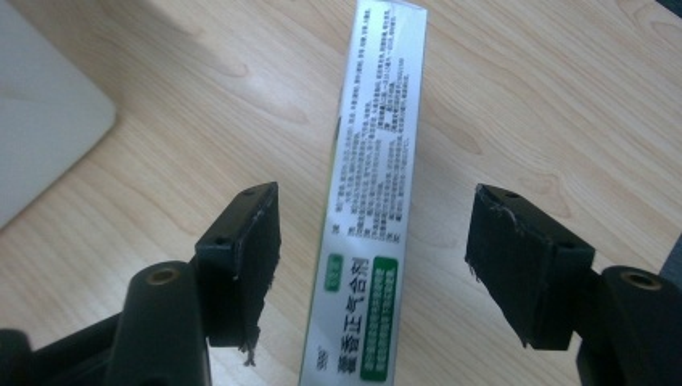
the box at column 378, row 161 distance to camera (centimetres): 11.7
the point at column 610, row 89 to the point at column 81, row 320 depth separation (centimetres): 6.0
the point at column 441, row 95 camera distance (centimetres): 23.0
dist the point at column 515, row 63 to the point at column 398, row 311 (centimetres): 21.1
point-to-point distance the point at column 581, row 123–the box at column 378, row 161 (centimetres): 19.4
